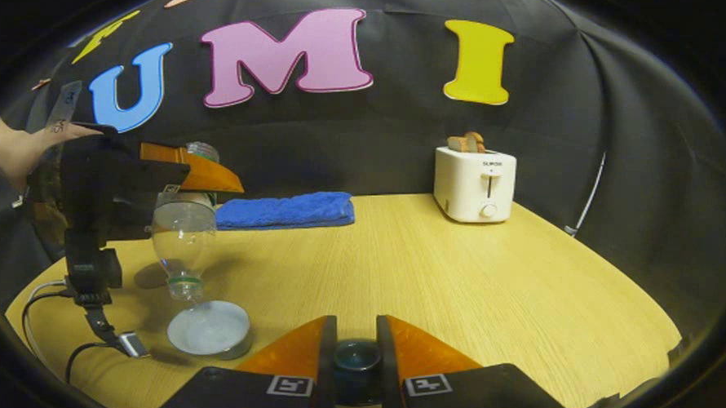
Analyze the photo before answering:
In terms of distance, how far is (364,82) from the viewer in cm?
54.8

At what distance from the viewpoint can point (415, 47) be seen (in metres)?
0.510

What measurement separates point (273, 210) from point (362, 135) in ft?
0.976

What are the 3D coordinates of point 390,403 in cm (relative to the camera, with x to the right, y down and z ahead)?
(0.9, 6.9, 5.8)

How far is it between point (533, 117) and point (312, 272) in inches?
28.99

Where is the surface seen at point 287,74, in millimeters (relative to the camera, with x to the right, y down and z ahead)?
(-169, -342, 517)

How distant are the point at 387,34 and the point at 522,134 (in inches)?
18.56

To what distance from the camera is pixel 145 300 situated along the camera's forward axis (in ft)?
0.839

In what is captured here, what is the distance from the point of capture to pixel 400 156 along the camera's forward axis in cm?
66.5

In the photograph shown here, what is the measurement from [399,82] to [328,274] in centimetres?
50.4

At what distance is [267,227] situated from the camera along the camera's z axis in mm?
539

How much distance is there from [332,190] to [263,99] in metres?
0.324

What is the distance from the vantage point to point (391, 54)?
1.698 ft

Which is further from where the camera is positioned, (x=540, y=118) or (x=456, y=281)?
(x=540, y=118)

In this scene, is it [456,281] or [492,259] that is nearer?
[456,281]

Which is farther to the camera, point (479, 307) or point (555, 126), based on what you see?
point (555, 126)

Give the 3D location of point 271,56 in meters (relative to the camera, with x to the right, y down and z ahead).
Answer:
(-0.205, -0.392, 0.488)

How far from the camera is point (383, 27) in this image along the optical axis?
18.85 inches

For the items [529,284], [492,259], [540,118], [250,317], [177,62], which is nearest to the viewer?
[250,317]

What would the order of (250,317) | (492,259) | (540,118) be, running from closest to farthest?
(250,317)
(492,259)
(540,118)

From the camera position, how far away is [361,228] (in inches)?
20.86

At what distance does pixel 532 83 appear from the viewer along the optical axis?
546 millimetres

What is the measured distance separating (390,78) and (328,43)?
0.174 metres
